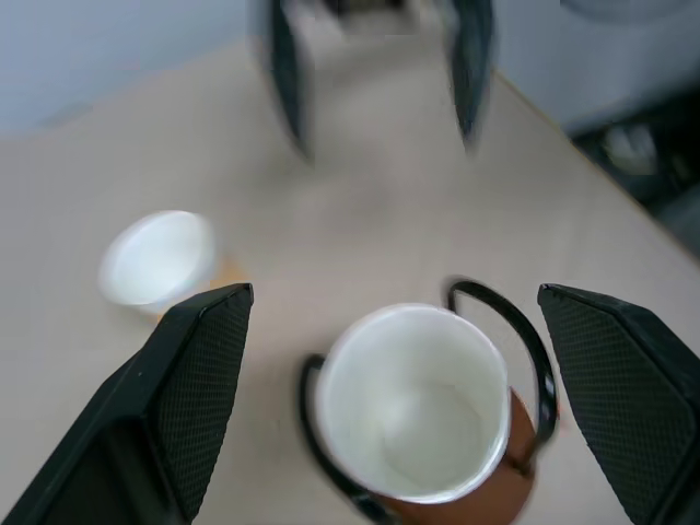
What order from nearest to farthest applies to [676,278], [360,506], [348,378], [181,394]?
[181,394], [360,506], [348,378], [676,278]

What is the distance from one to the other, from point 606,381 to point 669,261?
10.05 inches

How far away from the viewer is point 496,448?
167 millimetres

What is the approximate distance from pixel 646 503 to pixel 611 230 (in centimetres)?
27.2

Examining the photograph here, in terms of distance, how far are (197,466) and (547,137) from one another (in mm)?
362

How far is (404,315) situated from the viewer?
0.188 metres

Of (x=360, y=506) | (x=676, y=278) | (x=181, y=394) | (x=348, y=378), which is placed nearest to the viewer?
(x=181, y=394)

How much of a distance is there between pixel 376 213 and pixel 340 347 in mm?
184

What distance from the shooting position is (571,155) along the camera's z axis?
33.4cm

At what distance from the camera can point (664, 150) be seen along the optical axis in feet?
3.290

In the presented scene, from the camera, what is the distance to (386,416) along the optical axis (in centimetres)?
23.4

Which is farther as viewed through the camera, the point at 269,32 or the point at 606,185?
the point at 606,185

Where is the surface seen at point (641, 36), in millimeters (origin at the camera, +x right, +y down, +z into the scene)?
(610, -479, 889)

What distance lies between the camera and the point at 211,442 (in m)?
0.076

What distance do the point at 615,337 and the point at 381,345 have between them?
12.9cm

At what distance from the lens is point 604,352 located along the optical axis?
77mm

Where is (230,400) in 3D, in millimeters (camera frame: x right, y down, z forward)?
(-24, 28, 87)

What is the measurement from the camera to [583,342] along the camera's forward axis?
0.279 feet

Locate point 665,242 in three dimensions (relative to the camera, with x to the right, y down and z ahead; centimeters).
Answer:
(20.9, -1.5, 28.2)

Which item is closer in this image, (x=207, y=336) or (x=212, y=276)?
(x=207, y=336)

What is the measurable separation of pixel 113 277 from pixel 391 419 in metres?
0.195

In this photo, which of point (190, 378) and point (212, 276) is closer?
point (190, 378)

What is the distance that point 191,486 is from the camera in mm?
68
